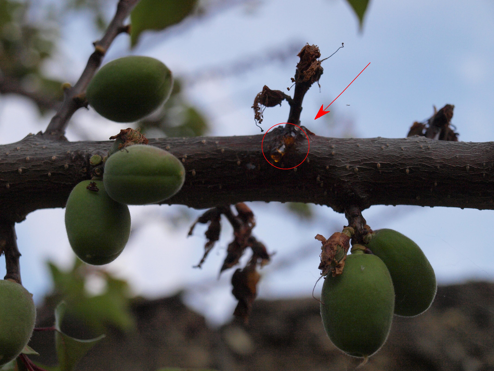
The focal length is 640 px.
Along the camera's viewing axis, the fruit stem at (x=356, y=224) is 0.20 metres out.
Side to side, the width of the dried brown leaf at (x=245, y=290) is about 0.01 metres.
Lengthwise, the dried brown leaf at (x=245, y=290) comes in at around 0.02 metres.
